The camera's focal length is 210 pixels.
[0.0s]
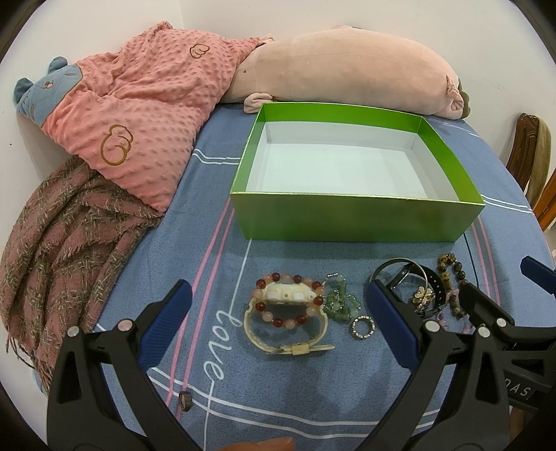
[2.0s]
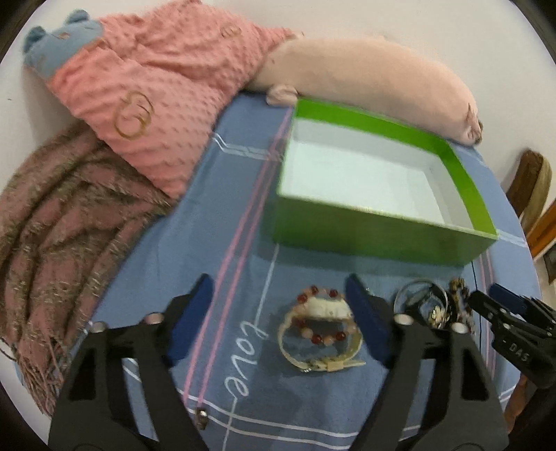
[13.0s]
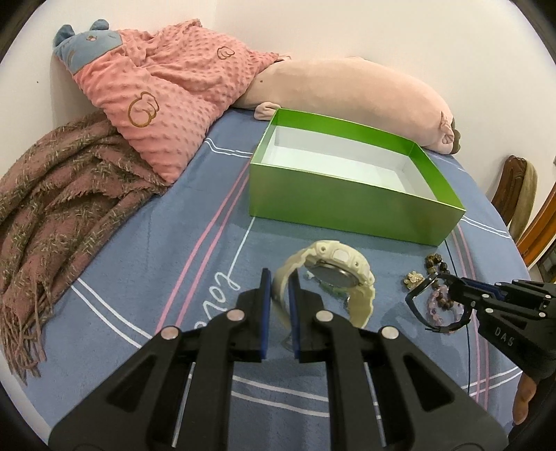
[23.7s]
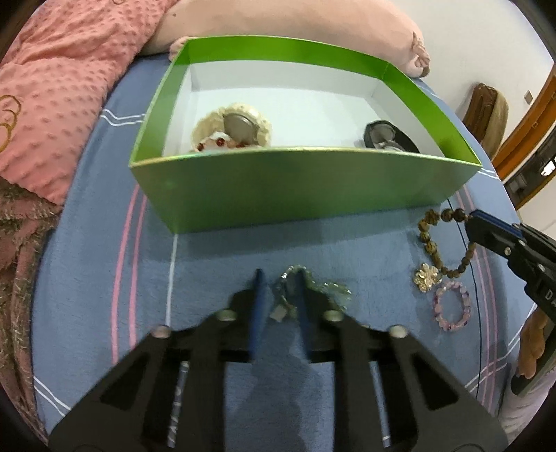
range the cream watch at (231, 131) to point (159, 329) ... 155 millimetres
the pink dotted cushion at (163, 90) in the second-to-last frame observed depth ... 258 millimetres
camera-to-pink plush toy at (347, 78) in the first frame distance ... 369 millimetres
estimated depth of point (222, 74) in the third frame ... 392 millimetres
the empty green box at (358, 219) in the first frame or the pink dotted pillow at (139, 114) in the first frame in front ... the empty green box
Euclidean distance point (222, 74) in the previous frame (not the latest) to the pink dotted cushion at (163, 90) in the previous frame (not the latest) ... 194 millimetres
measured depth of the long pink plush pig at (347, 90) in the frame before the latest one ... 433 millimetres
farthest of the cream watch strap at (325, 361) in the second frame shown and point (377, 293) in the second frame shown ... point (377, 293) in the second frame shown
